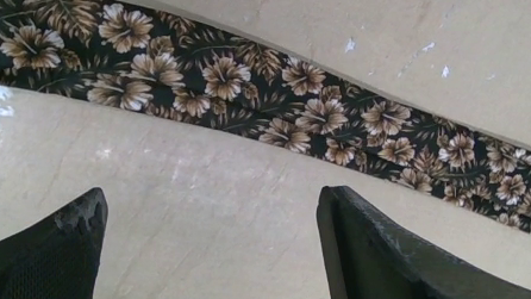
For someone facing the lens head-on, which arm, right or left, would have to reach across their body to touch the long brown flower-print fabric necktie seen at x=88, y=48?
left
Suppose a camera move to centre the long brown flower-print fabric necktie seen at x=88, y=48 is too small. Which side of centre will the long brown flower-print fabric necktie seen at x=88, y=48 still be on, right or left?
left
